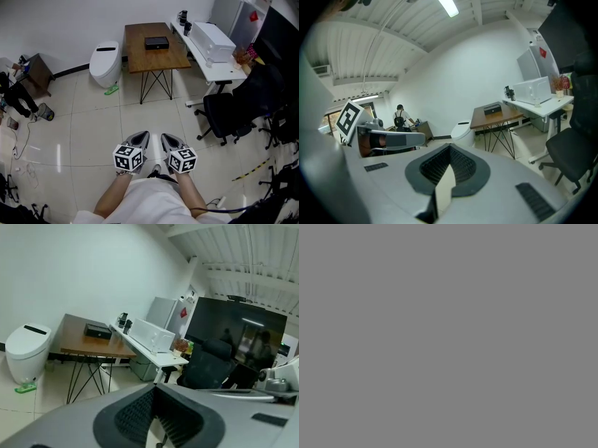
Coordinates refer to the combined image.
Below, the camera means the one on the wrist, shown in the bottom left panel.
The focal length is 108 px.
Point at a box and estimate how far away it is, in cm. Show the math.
Pixel: (97, 331)
Edges: (84, 329), (111, 334)
Apparent size = sqrt((111 - 84)**2 + (334 - 329)**2) = 27 px
True size ~ 24.8 cm
Depth = focal length * true size / apparent size = 108 * 24.8 / 27 = 99.2 cm
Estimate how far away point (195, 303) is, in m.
2.652
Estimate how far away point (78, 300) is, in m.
1.258
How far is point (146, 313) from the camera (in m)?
2.059
